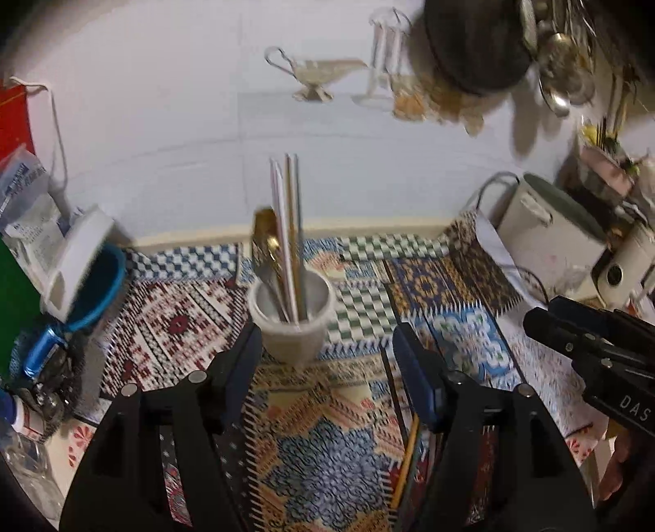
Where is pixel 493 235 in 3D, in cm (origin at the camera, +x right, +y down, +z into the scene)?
(31.0, -5.2, 39.8)

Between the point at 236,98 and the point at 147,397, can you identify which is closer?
the point at 147,397

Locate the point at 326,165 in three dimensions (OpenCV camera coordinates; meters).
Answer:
(-0.002, -0.150, 0.364)

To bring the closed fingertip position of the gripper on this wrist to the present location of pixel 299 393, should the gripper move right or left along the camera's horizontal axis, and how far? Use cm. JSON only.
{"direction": "left", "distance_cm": 3.3}

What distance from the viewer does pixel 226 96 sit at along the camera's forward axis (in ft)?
0.846

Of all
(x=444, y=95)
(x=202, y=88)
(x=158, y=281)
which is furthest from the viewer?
(x=158, y=281)

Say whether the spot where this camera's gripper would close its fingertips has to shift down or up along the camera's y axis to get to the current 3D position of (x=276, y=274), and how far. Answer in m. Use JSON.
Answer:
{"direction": "up", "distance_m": 0.023}

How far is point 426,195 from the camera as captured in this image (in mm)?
435

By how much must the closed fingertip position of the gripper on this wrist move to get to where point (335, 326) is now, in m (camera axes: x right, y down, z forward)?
(0.011, 0.051, 0.208)

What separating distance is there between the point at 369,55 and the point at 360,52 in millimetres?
13

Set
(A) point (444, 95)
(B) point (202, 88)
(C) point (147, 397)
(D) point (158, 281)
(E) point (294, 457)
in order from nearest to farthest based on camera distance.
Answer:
(C) point (147, 397) < (E) point (294, 457) < (B) point (202, 88) < (A) point (444, 95) < (D) point (158, 281)

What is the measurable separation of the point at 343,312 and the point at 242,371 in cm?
26.9

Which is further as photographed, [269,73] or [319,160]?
[319,160]

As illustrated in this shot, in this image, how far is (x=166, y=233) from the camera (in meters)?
0.377

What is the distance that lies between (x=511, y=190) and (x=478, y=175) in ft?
0.433

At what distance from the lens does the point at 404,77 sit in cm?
27.6

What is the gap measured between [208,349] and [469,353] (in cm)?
36.8

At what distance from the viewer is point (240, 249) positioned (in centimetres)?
40.8

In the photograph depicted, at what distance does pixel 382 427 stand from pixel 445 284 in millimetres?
272

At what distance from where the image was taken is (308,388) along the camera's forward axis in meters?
0.272

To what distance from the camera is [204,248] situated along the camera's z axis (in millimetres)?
396

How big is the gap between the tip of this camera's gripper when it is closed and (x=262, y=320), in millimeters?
121

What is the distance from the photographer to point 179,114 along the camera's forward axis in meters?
0.254

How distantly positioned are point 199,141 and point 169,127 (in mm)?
52

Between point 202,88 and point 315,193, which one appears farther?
point 315,193

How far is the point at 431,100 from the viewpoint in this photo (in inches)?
12.04

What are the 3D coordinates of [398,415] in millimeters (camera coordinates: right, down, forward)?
(84, 180, 251)
